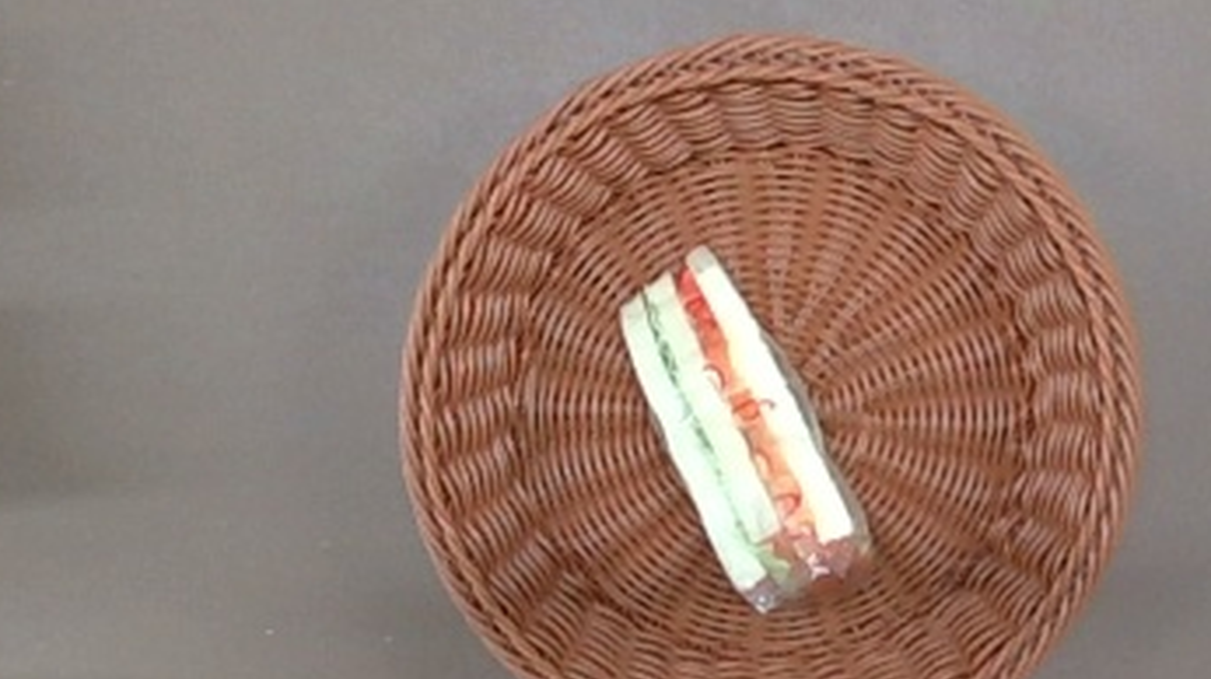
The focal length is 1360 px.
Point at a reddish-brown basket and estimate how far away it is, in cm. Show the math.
Pixel: (908, 246)
Edges: (443, 241), (1097, 568)
Span in the image = sqrt((1097 - 443)^2 + (568 - 241)^2) = 731 px
Physical span: about 28.8 cm
Distance = focal length * physical span / span in the image = 1360 * 28.8 / 731 = 53.6 cm
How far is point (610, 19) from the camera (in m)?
0.561
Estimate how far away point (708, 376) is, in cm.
51.7
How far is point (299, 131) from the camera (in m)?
0.568
